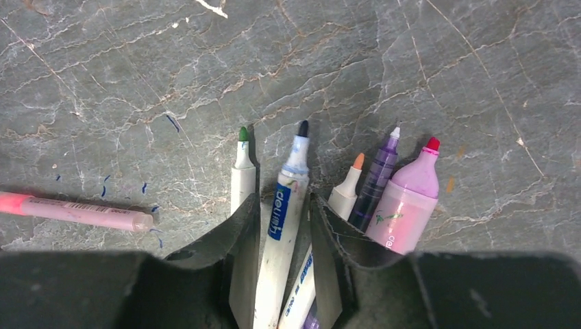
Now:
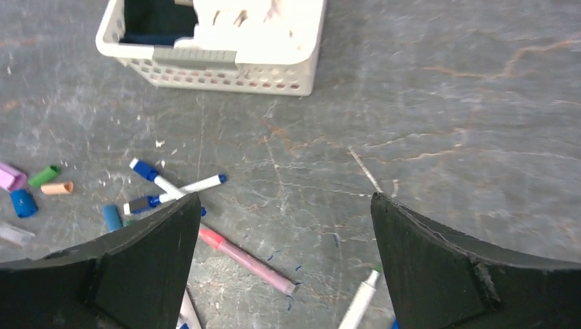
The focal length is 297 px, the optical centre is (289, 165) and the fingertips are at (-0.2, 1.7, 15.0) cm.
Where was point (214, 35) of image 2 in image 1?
out of view
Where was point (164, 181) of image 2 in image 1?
out of view
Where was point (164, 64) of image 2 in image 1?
out of view
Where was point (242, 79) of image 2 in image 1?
out of view
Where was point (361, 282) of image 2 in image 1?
[231, 168]
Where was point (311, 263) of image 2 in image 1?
[157, 173]
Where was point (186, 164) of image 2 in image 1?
out of view
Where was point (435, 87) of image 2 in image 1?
out of view
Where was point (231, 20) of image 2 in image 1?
out of view
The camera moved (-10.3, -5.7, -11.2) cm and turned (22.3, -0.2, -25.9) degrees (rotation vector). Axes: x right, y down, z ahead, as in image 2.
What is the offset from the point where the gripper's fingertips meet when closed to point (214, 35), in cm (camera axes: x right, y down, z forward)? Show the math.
Same point in image 1: out of view, so can't triangulate
Estimated depth ≈ 26.1 cm
Right of the camera = (x - centre x) · depth / focal length = (214 - 289) · 26.1 / 297 = -6.6 cm
Down from the camera = (y - centre y) · depth / focal length = (35 - 165) · 26.1 / 297 = -11.4 cm
Offset = (right, down, depth) - fingertips = (-6.6, -11.4, 26.1) - (-0.2, 1.7, 15.0) = (-6.4, -13.1, 11.1) cm
Would the fingertips close on that exact spot? no
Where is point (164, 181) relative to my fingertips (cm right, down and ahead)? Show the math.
Same point in image 1: out of view, so can't triangulate
Estimated depth ≈ 30.2 cm
Right of the camera = (x - centre x) · depth / focal length = (164 - 289) · 30.2 / 297 = -12.7 cm
Down from the camera = (y - centre y) · depth / focal length = (181 - 165) · 30.2 / 297 = 1.6 cm
Offset = (right, down, depth) - fingertips = (-12.7, 1.6, 30.2) - (-0.2, 1.7, 15.0) = (-12.5, -0.1, 15.2) cm
Would the fingertips close on that exact spot? no
